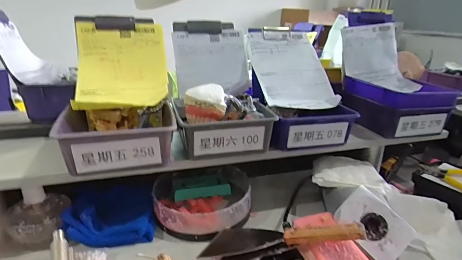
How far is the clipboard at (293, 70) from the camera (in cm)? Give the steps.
Endpoints: (247, 33), (339, 103)
Real size ~ 23.2 cm
Size in pixels = sqrt((339 - 247)**2 + (103 - 33)**2) = 116 px
Focal length ~ 290 px
Depth = focal length * real size / size in pixels = 290 * 23.2 / 116 = 58.0 cm
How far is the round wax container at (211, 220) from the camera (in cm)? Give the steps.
Endpoints: (152, 203), (251, 203)
Real size ~ 18.8 cm
Size in pixels = 251 - 152 = 99 px
Depth = focal length * real size / size in pixels = 290 * 18.8 / 99 = 55.1 cm
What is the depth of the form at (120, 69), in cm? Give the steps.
Endpoints: (77, 64), (166, 64)
Real size ~ 15.4 cm
Size in pixels = 166 - 77 = 89 px
Depth = focal length * real size / size in pixels = 290 * 15.4 / 89 = 50.2 cm
